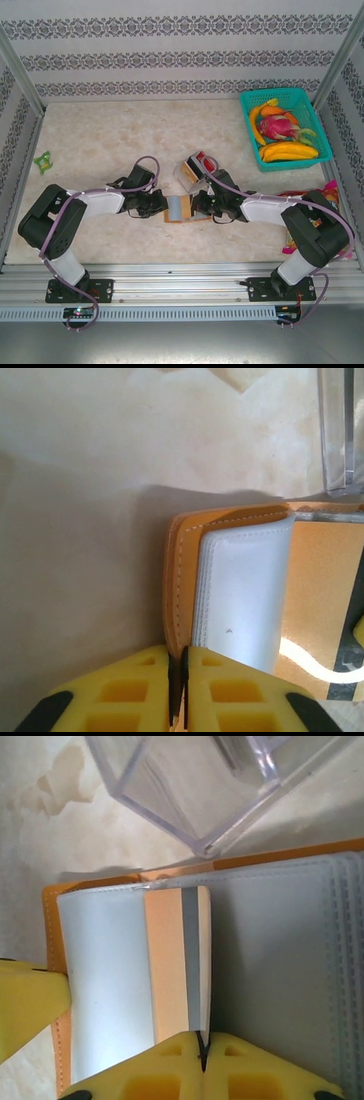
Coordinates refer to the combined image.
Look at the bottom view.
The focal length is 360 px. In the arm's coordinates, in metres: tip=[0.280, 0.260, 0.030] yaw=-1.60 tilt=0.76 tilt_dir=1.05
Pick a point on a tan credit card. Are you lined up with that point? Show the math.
Tan credit card: pixel (172, 969)
Spot straight below the gripper: (249, 1025)
Error right in the picture ≈ -0.019 m
Error up in the picture ≈ 0.017 m
Picture right, in the arm's axes = (cos(yaw), sin(yaw)) = (cos(-1.60), sin(-1.60)) = (-0.029, -1.000)
Picture up, in the arm's axes = (-sin(yaw), cos(yaw)) = (1.000, -0.029)
Move = error right * picture right + error up * picture up = -0.019 * (-0.029, -1.000) + 0.017 * (1.000, -0.029) = (0.018, 0.019) m
Goal = tip + move = (0.280, 0.260) + (0.018, 0.019) = (0.298, 0.279) m
Distance to move = sqrt(0.018^2 + 0.019^2) = 0.026 m
Lined up (within 0.02 m)? 0.026 >= 0.02, so no
